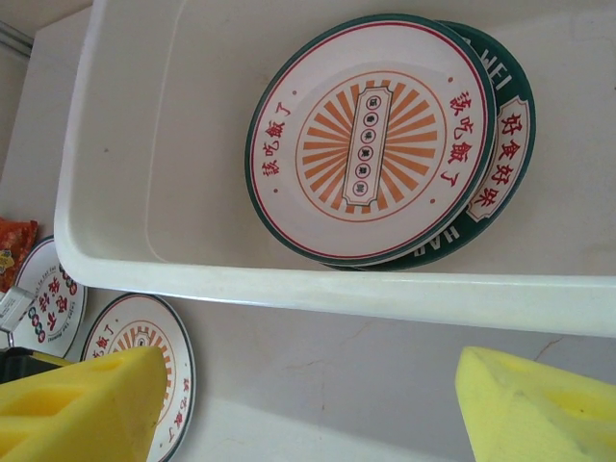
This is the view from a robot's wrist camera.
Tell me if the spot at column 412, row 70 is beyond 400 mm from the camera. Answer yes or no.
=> No
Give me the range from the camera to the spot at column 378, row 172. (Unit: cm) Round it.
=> Roughly 26 cm
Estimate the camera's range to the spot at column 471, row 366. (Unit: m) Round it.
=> Roughly 0.09 m
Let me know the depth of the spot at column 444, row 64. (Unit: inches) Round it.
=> Roughly 9 in
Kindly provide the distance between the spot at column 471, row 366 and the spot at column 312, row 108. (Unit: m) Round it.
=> Roughly 0.24 m
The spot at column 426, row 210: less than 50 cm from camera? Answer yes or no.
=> Yes
